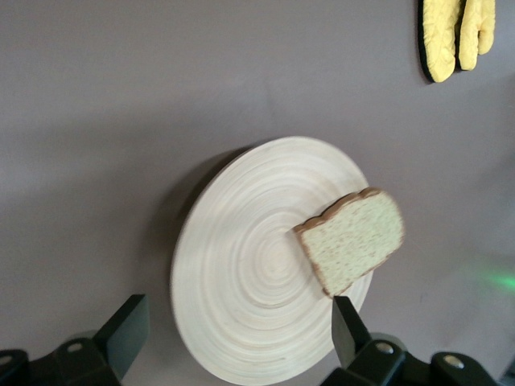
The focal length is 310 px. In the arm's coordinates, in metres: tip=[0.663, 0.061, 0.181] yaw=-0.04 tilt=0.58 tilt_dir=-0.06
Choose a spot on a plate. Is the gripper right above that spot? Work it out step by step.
Plate: pixel (251, 305)
Where the gripper would land: (150, 243)
Offset right in the image ≈ 0.114 m
Offset up in the image ≈ -0.095 m
Image right, in the arm's axes = (cos(yaw), sin(yaw)) = (cos(-0.04), sin(-0.04)) = (0.999, -0.040)
Image up, in the arm's axes = (-sin(yaw), cos(yaw)) = (0.040, 0.999)
Move = offset right × image right + offset up × image up = 0.114 × (0.999, -0.040) + (-0.095) × (0.040, 0.999) = (0.110, -0.099) m
Target = tip + move = (0.663, 0.061) + (0.110, -0.099) = (0.773, -0.038) m
Length of the move = √(0.110² + (-0.099)²) = 0.148 m
Lined up (within 0.02 m)? 0.148 ≥ 0.02, so no
